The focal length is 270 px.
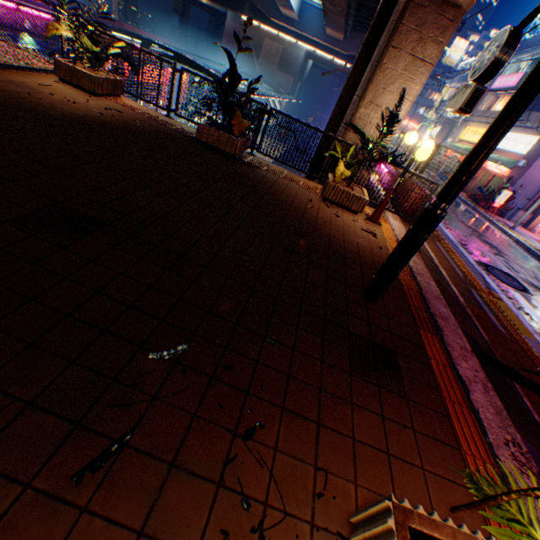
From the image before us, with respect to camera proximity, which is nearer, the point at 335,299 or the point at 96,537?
the point at 96,537

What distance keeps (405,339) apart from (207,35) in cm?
7319

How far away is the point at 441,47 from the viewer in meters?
6.31

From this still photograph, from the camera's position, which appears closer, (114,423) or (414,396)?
(114,423)

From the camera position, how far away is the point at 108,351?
6.18 feet

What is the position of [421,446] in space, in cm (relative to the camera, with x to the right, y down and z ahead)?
(122, 143, 218)

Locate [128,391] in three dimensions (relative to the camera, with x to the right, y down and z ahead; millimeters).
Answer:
(-905, 781, 1729)

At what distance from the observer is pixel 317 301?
3229 millimetres

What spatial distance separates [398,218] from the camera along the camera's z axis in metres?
7.74

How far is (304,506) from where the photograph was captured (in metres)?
1.58

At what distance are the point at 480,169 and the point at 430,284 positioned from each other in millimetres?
26785

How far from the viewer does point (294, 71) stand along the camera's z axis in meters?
40.9

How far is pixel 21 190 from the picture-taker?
2.89 meters

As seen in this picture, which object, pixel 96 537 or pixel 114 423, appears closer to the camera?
pixel 96 537

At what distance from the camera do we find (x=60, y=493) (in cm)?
128

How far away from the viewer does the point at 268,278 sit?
3.24 m

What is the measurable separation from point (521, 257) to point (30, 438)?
643 inches

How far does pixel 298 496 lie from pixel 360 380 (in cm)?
117

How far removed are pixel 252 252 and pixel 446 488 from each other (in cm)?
286

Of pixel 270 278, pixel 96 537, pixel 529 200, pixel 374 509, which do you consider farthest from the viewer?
pixel 529 200

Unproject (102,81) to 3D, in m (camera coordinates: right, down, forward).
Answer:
(-3.97, -4.47, 6.40)

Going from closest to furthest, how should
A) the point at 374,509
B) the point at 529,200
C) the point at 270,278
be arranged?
the point at 374,509, the point at 270,278, the point at 529,200

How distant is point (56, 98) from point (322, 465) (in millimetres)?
7680
